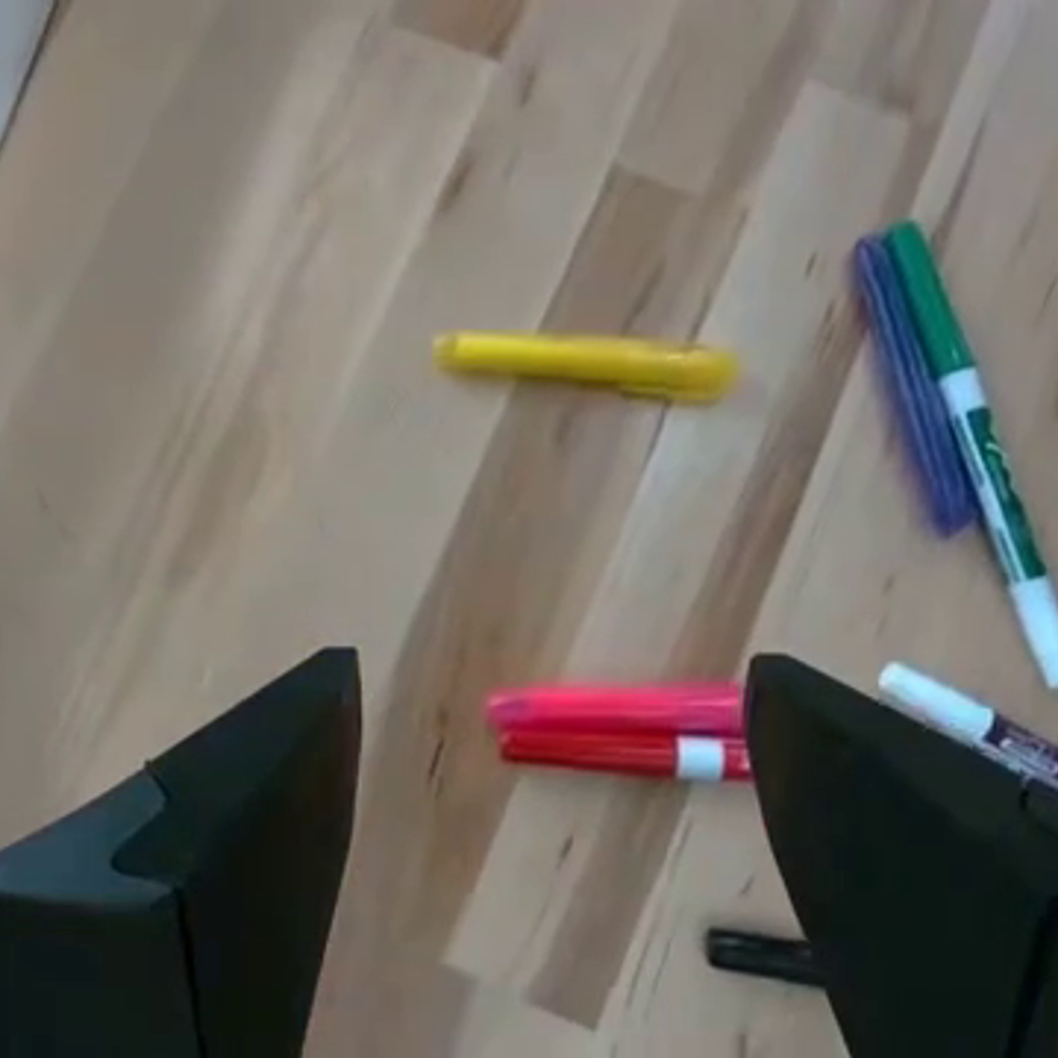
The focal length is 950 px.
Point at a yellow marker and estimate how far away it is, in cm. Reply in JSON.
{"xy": [650, 368], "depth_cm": 26.9}
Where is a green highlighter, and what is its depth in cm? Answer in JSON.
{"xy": [944, 348], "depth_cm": 26.5}
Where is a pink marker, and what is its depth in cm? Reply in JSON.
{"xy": [677, 706], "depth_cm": 25.4}
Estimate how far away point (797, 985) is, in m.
0.25
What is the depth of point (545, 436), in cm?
27.4
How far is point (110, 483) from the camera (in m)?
0.28
